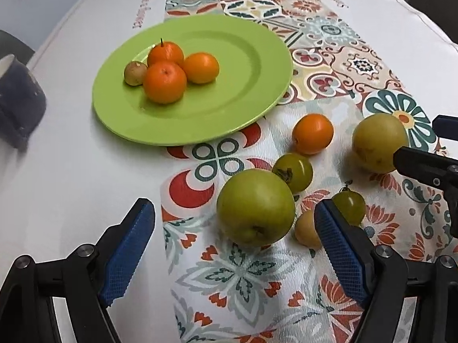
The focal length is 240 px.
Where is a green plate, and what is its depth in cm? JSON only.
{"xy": [256, 62], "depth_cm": 26.0}
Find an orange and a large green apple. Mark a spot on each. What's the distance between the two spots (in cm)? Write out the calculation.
Orange: pixel (313, 133), depth ≈ 18.1 cm
Large green apple: pixel (256, 203), depth ≈ 13.0 cm
Offset across the image ≈ 6.2 cm
Depth offset = 18.1 − 13.0 = 5.1 cm
Distance = √(offset across the image² + depth offset²) = √(6.2² + 5.1²) = 8.0 cm
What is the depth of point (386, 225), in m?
0.156
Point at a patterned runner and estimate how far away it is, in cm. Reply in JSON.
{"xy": [271, 314], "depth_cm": 12.7}
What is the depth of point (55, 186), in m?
0.186
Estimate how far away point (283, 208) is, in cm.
13.3
